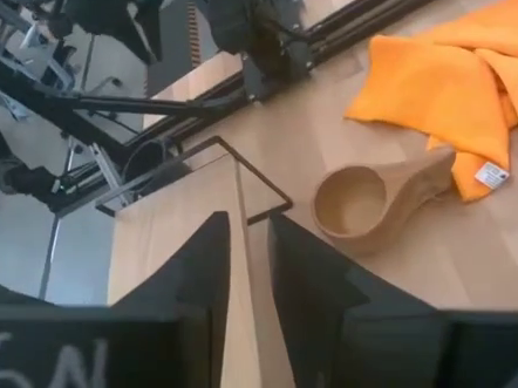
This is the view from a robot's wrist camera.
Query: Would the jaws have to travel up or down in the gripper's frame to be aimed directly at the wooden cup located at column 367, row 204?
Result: Down
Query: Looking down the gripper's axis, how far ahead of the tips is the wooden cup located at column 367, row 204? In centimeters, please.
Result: 30.4 cm
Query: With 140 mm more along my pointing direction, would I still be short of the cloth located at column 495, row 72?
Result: Yes
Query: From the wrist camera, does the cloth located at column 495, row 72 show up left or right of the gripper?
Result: Right
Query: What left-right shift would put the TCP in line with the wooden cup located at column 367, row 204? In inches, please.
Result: 6.6 in to the right
